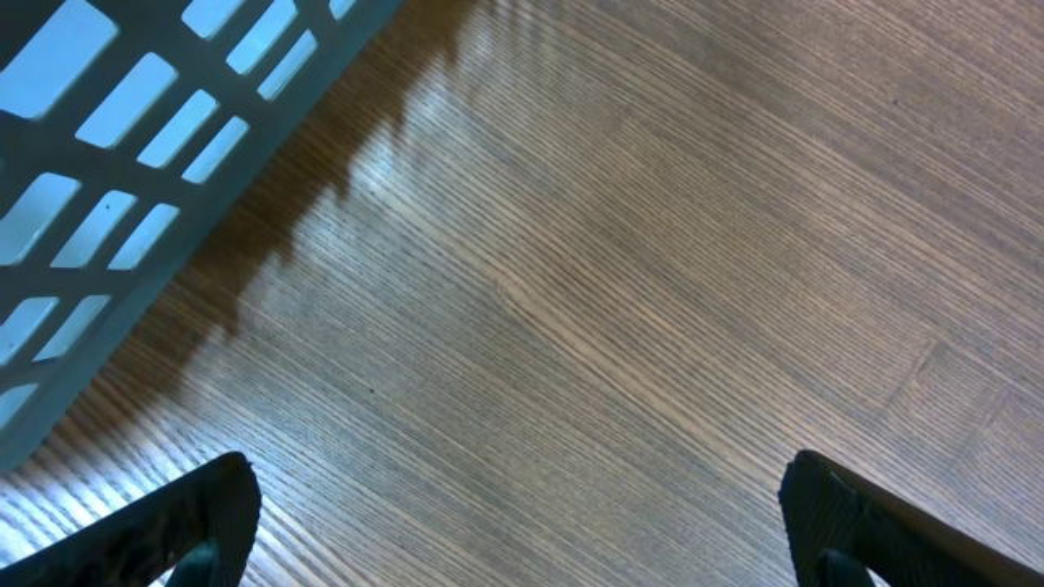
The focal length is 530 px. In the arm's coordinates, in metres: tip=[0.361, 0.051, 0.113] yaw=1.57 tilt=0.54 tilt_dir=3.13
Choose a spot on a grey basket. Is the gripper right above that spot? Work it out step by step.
Grey basket: at (160, 90)
Where the gripper would land: (518, 402)
Gap right in the picture ~ -0.094 m
Gap up in the picture ~ 0.088 m
Picture right, in the arm's axes = (cos(yaw), sin(yaw)) = (cos(1.57), sin(1.57)) = (0.001, 1.000)
Picture up, in the arm's axes = (-sin(yaw), cos(yaw)) = (-1.000, 0.001)
Move = gap right * picture right + gap up * picture up = -0.094 * (0.001, 1.000) + 0.088 * (-1.000, 0.001) = (-0.088, -0.094) m
Goal = tip + move = (0.361, 0.051) + (-0.088, -0.094) = (0.273, -0.043) m
Length of the move = sqrt((-0.088)**2 + (-0.094)**2) = 0.129 m
Lined up (within 0.02 m)? 0.129 >= 0.02, so no
